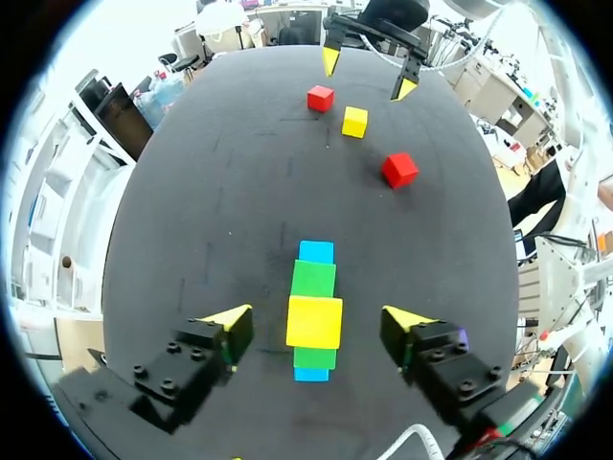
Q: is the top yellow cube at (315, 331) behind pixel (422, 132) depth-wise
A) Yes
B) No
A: B
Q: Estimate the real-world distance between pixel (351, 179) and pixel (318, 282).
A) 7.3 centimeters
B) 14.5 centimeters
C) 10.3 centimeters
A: B
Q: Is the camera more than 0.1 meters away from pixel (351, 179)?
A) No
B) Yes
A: B
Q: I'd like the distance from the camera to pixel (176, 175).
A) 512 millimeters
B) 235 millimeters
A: B
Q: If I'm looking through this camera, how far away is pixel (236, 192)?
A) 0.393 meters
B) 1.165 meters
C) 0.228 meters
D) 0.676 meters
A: C
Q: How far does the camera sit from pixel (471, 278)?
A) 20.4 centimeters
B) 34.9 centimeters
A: A
